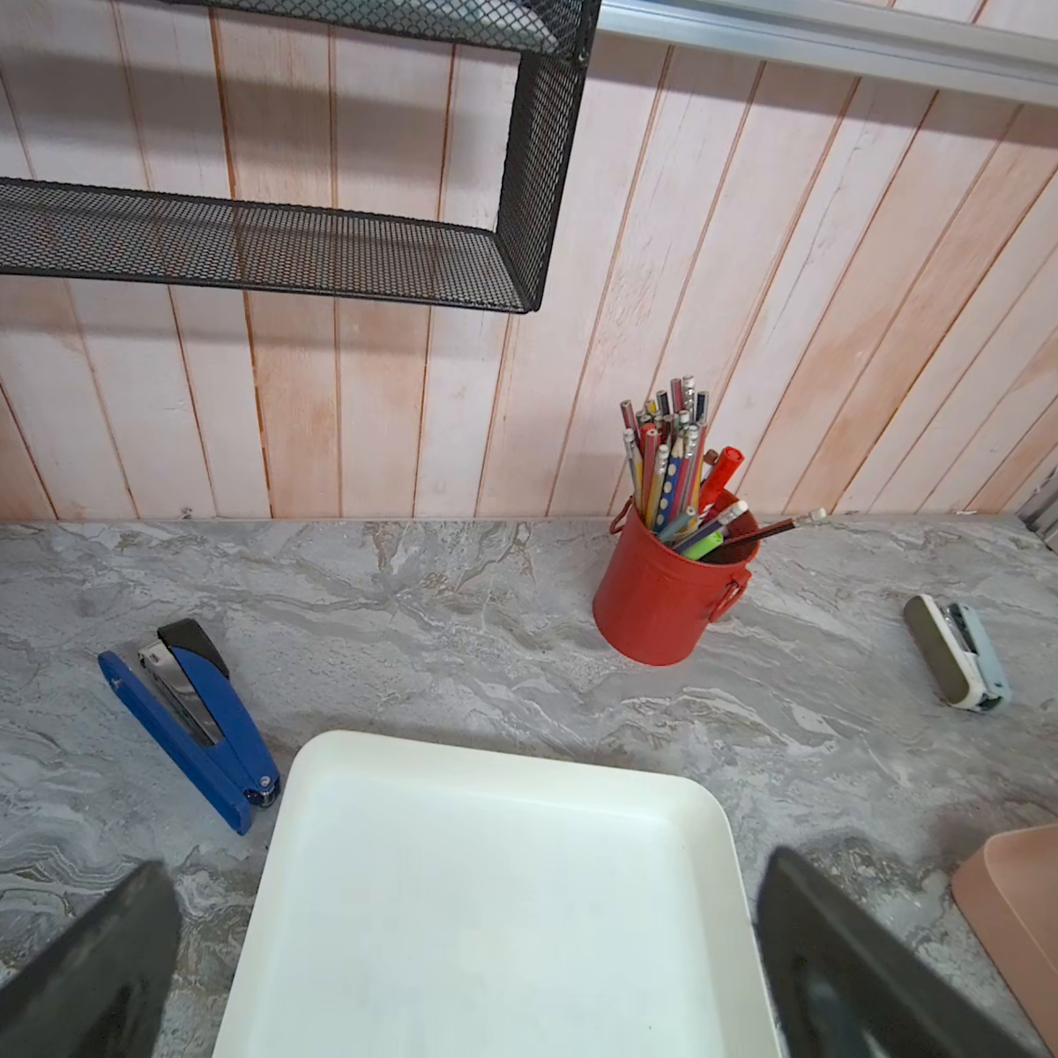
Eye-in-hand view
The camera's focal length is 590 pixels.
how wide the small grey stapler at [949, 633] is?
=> 0.055 metres, roughly.
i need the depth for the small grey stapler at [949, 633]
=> About 0.504 metres from the camera.
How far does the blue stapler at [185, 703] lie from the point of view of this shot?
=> Roughly 0.387 metres from the viewpoint.
